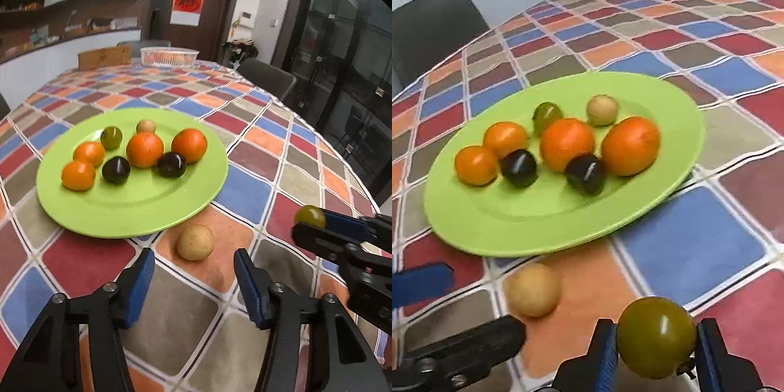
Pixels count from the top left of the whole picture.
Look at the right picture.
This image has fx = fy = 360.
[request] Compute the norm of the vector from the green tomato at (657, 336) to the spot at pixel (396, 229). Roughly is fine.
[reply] 251 mm
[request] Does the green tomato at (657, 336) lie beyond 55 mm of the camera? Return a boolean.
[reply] true
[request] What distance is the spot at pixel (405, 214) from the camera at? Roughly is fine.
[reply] 285 mm
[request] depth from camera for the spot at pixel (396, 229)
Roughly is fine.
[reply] 274 mm
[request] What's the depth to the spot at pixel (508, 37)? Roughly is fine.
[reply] 624 mm
